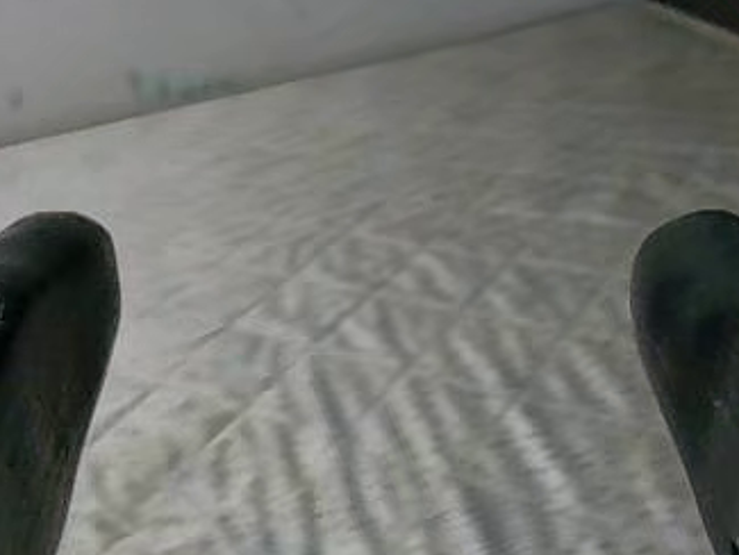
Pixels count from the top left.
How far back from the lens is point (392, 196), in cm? Approx. 103.9 cm.
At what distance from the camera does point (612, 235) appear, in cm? Approx. 90.1 cm.
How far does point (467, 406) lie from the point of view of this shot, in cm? Approx. 72.2 cm.
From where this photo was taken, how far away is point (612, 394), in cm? Approx. 71.1 cm.
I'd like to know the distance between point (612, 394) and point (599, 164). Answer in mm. Approx. 388 mm.
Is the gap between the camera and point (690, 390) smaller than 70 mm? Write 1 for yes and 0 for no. 0
